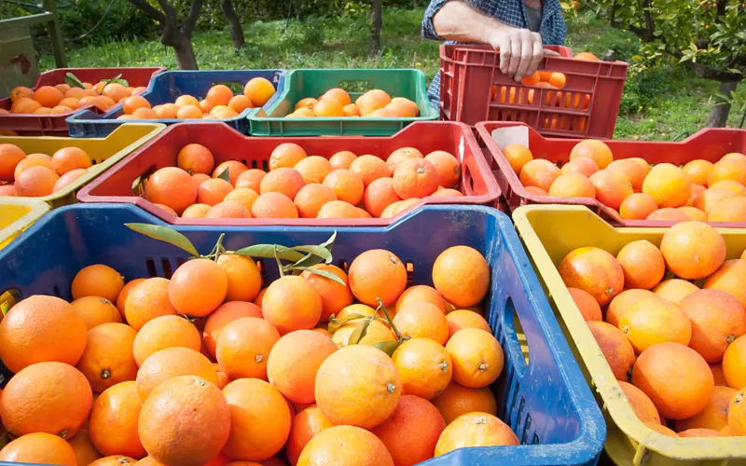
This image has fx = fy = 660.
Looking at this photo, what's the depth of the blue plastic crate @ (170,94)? 149.2 centimeters
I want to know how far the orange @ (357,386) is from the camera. 56.5 centimeters
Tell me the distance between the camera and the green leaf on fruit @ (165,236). 71.5 centimeters
